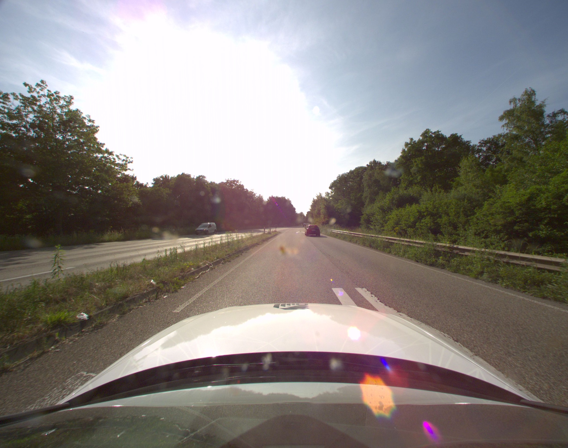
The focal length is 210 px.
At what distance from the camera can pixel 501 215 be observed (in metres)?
12.5

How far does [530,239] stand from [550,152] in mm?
9366

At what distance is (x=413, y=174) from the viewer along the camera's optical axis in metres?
35.8

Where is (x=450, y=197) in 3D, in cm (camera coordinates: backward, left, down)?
(-2420, -1849, -281)

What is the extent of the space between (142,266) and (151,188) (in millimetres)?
40779

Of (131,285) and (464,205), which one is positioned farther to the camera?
(464,205)

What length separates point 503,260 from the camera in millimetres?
5706

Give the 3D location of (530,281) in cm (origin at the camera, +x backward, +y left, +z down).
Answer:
(-471, -538, 128)

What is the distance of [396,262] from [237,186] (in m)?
55.9

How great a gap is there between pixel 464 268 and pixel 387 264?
2.34m

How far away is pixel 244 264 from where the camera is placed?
324 inches

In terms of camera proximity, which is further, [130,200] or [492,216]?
[130,200]

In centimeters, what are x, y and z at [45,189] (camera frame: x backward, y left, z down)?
(-1801, 2053, -276)

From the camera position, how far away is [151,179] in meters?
41.3

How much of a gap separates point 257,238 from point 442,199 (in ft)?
69.1

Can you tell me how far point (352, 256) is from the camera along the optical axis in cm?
1004

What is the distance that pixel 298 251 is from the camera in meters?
11.8

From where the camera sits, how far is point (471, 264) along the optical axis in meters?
6.48

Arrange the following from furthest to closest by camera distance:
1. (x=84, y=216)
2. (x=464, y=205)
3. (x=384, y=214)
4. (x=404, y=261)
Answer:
(x=384, y=214) > (x=84, y=216) > (x=464, y=205) > (x=404, y=261)

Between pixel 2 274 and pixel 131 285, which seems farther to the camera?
pixel 2 274

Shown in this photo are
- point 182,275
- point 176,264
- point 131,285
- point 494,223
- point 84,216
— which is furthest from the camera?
point 84,216

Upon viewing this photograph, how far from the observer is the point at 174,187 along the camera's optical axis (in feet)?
135

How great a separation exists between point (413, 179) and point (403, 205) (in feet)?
32.2
